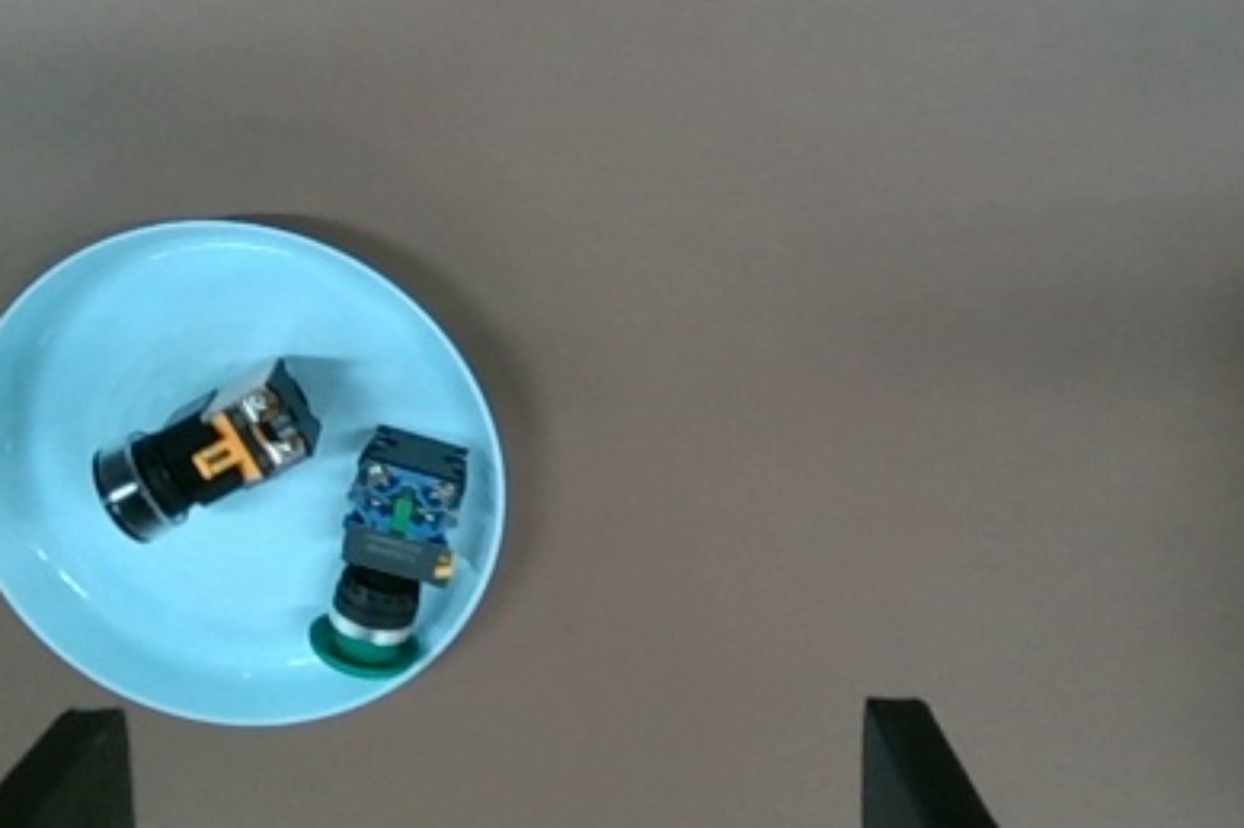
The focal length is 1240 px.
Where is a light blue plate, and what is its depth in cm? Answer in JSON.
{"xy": [183, 621], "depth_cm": 45.1}
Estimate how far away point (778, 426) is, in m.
0.428
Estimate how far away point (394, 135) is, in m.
0.406
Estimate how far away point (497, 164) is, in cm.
40.8
